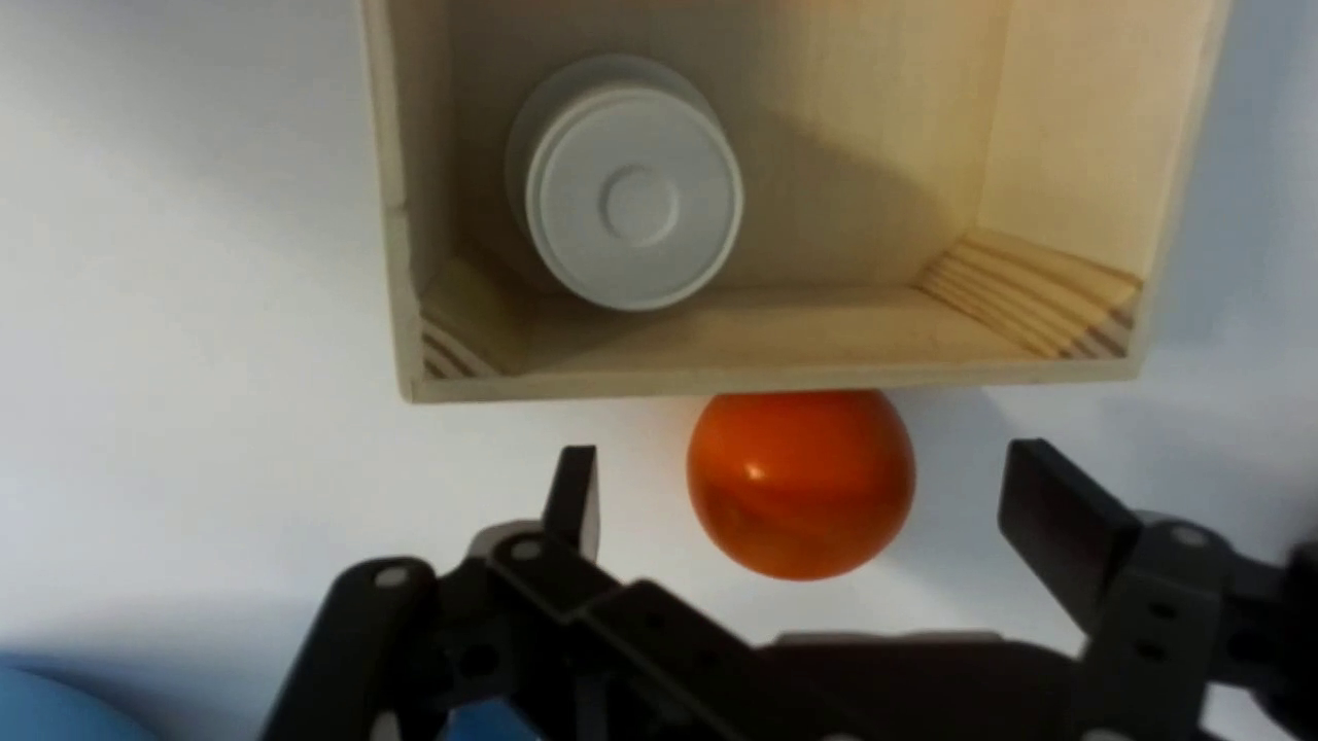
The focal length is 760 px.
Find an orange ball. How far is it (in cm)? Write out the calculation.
Position in the image: (801, 505)
Endpoints: (688, 490), (914, 483)
Size in the image = √((914 - 688)² + (490 - 483)²) = 226 px
Real size ≈ 4.9 cm
Distance from the camera = focal length · real size / size in the image = 760 · 4.9 / 226 = 16.5 cm
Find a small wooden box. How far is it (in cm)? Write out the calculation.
Position in the image: (773, 384)
Endpoints: (380, 201), (1179, 201)
Size in the image = 1179 - 380 = 799 px
Real size ≈ 13.1 cm
Distance from the camera = focal length · real size / size in the image = 760 · 13.1 / 799 = 12.5 cm
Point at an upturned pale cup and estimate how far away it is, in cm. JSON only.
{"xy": [636, 197], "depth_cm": 11.8}
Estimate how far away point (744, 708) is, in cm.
7.5
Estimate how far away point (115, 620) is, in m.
0.195
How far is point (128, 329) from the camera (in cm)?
16.9
